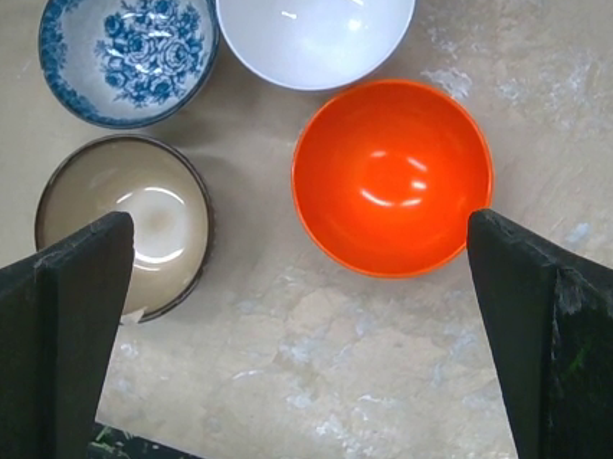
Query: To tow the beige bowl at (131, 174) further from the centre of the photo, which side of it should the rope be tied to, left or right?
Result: Left
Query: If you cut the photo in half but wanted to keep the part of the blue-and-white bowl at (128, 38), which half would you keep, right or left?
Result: Left
